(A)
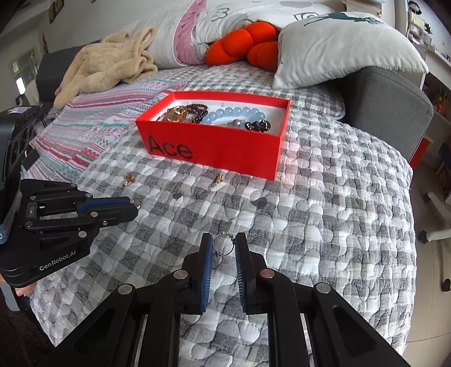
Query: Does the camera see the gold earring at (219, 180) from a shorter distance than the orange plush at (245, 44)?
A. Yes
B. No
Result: A
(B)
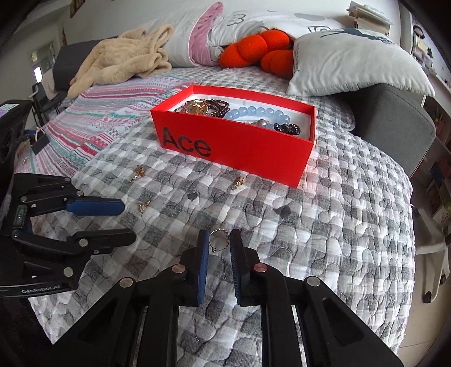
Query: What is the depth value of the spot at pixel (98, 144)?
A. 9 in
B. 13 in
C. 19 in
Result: B
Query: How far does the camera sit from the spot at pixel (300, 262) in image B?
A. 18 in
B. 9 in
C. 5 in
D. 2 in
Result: C
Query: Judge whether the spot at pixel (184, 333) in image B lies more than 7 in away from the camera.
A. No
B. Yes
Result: A
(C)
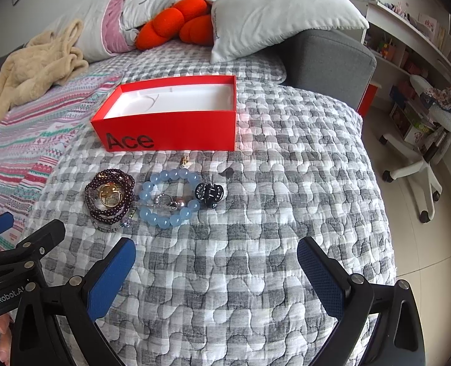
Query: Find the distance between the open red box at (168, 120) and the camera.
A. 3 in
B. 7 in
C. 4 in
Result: B
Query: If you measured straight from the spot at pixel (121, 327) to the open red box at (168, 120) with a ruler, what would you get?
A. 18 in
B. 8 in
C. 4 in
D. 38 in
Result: B
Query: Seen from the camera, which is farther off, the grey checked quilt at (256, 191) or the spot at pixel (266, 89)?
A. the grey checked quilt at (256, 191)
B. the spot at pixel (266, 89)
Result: B
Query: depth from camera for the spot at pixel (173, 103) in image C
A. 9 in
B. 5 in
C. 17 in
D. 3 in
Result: A
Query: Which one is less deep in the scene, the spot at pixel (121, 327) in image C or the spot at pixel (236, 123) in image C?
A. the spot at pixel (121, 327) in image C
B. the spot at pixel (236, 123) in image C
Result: A
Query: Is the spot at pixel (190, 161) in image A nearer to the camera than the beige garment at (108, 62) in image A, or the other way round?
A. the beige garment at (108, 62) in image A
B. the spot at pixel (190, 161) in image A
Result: B
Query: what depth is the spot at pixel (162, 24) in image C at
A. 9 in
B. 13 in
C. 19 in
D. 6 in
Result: C
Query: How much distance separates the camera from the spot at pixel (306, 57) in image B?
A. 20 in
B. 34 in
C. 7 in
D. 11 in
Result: D
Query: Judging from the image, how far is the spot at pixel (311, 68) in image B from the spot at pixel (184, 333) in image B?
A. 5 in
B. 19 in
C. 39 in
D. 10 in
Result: B
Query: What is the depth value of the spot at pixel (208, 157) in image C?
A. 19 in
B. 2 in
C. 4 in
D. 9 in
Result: D
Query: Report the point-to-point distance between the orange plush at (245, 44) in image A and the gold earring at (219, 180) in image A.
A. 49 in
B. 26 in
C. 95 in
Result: B
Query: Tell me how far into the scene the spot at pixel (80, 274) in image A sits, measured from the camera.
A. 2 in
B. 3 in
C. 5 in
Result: C
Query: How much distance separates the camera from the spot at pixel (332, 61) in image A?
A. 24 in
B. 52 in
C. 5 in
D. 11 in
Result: D
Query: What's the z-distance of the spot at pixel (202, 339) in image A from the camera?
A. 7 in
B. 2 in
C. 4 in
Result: C
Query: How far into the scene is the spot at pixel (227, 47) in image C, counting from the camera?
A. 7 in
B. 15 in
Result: B
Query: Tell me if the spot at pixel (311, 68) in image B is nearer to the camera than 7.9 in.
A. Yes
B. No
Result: B
